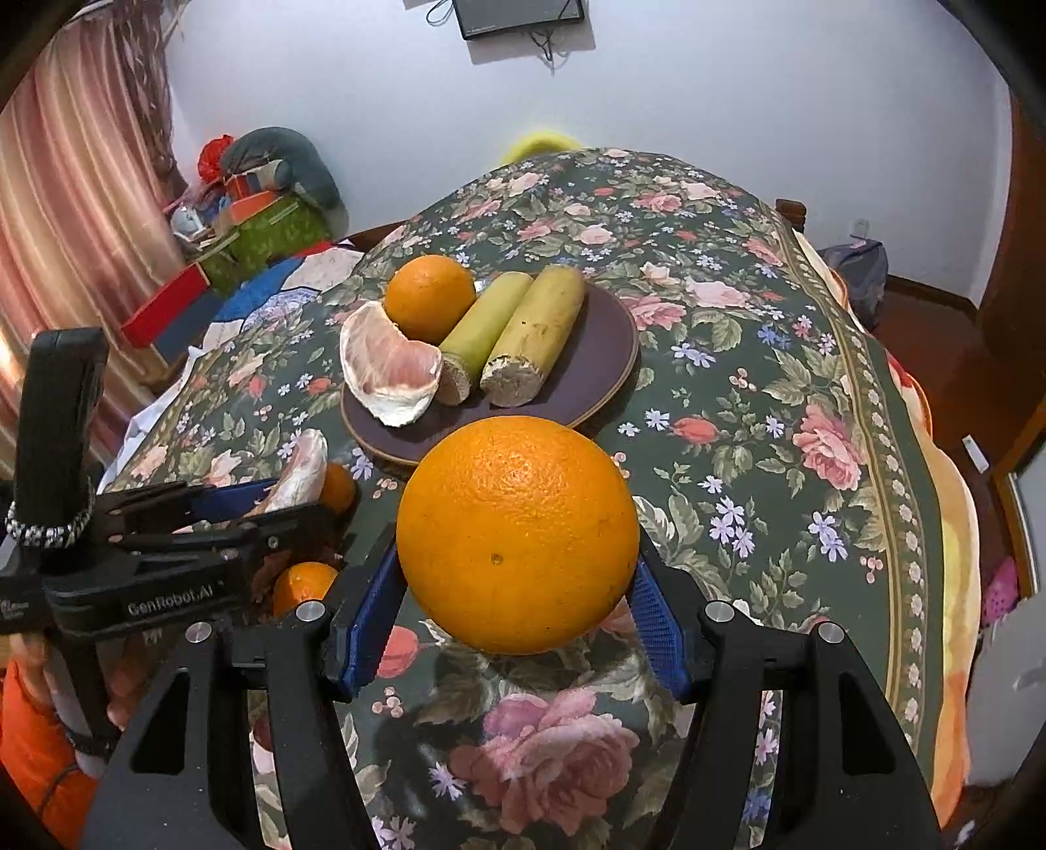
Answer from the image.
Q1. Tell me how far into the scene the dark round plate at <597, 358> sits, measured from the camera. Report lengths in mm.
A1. 235 mm

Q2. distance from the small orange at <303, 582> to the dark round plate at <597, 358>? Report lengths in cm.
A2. 19.6 cm

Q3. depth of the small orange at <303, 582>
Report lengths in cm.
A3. 14.5 cm

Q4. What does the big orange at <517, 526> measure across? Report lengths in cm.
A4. 6.0 cm

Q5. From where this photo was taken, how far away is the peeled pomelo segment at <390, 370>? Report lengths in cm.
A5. 22.6 cm

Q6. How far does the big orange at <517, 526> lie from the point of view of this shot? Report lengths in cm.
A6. 8.8 cm

